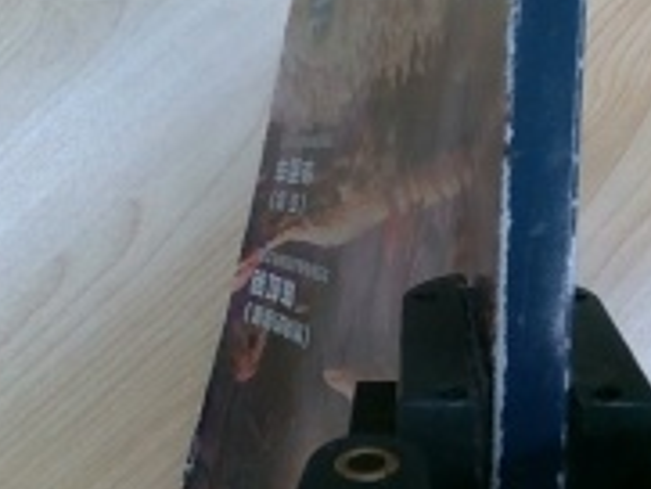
Along the camera's viewing axis, the point at [552, 487] is 7.3 cm out.
Looking at the point at [548, 343] and the point at [26, 285], the camera sits closer to the point at [548, 343].
The estimated depth of the point at [113, 469] from the camera is 28.6 cm.
The camera sees the point at [152, 372] at a depth of 29.2 cm.
The distance between the lens and the point at [163, 480] is 28.8 cm.
The vector from the point at [163, 480] to the point at [552, 487] has a length of 23.8 cm.
The distance from the camera to the point at [84, 426] is 28.7 cm.
